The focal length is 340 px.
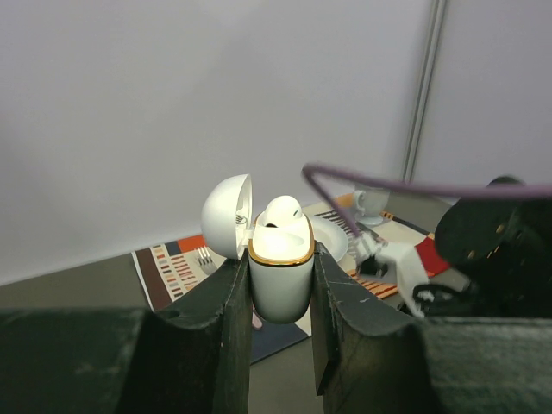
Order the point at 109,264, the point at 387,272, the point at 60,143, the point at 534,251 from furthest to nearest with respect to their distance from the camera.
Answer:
the point at 109,264 → the point at 60,143 → the point at 387,272 → the point at 534,251

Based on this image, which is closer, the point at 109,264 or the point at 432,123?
the point at 109,264

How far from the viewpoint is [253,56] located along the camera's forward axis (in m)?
0.67

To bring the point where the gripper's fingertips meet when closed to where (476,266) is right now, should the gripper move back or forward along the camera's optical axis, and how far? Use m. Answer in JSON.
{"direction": "forward", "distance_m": 0.054}

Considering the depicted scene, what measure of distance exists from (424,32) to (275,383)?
911 millimetres

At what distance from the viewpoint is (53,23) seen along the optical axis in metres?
0.49

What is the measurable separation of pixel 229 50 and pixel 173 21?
111mm

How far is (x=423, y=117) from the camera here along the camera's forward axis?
968 millimetres

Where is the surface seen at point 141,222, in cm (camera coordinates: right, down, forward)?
(-27.9, 2.9, 67.3)

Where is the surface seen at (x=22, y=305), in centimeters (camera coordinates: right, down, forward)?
(-39.7, 15.1, 51.3)

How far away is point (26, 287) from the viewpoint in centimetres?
55.0

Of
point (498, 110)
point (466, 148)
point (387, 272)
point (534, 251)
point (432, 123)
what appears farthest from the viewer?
point (432, 123)

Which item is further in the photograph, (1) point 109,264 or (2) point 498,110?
(2) point 498,110

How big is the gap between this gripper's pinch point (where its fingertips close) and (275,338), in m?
0.36

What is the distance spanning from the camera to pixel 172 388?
0.05 meters

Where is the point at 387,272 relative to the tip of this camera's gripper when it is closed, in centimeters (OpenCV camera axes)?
(9.1, 3.7, 14.0)

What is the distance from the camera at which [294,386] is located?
403 mm

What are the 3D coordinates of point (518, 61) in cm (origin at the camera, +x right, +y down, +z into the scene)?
(52.9, -32.4, 73.9)

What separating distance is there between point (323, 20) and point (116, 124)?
0.47 meters

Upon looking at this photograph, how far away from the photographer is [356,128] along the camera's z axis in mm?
884

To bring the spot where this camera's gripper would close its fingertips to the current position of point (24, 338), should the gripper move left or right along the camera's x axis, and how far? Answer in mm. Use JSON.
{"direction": "left", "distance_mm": 26}

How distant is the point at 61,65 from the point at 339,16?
1.805 feet

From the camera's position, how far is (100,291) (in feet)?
1.79

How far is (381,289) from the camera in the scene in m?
0.55

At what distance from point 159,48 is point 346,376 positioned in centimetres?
63.7

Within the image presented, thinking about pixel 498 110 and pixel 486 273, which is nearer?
pixel 486 273

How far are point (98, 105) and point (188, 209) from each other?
25.9cm
